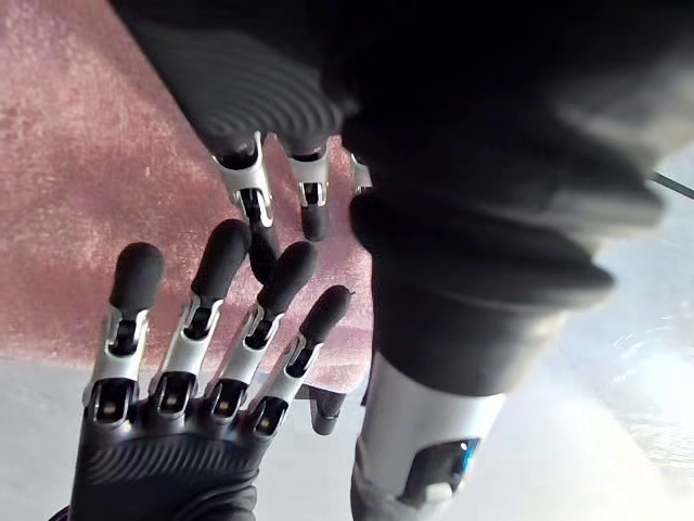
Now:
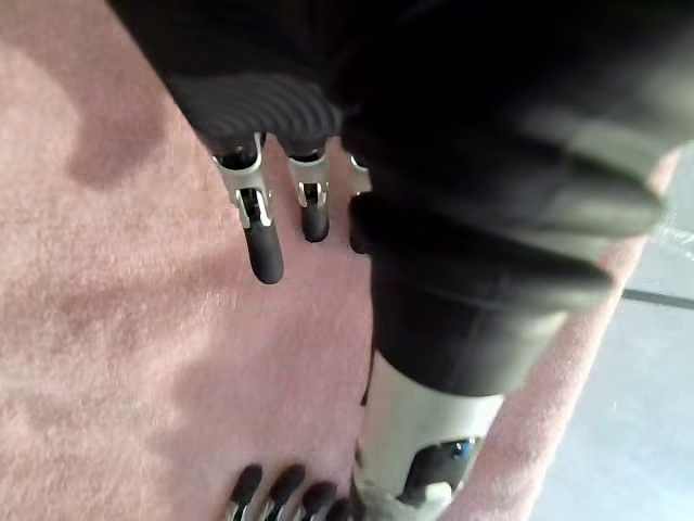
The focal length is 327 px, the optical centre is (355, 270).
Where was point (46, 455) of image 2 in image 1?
out of view
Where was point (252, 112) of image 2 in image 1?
on the gripper
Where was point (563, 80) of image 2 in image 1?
on the gripper
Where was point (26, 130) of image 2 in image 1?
out of view
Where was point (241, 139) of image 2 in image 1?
on the gripper
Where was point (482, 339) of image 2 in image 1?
on the gripper
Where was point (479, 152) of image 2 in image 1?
on the gripper
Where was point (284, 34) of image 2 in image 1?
on the gripper
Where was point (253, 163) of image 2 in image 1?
on the gripper
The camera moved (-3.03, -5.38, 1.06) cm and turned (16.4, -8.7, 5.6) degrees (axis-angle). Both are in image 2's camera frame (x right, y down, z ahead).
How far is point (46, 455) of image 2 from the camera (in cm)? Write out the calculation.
Match in image 1: out of view, so can't triangulate
Depth by eye ≈ 18.1 cm
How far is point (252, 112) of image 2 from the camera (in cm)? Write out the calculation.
Match in image 1: it moves with the camera, so can't triangulate
Depth by eye ≈ 7.5 cm
